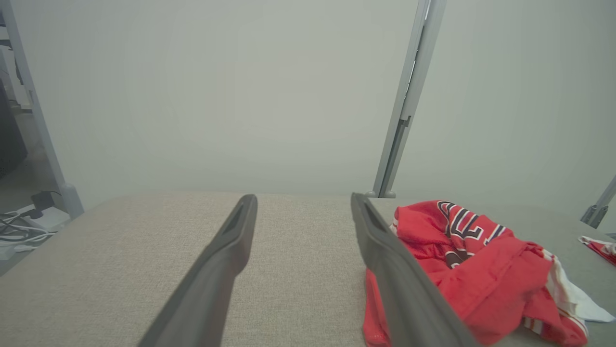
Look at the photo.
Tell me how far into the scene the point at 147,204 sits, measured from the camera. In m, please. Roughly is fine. Approximately 0.41 m
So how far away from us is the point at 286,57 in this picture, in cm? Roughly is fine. Approximately 60 cm
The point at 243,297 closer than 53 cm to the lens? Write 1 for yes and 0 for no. 1
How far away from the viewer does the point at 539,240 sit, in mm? Approximately 423 mm
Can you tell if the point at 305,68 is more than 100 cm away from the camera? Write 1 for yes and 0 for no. 0
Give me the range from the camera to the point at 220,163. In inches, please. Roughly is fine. Approximately 28 in
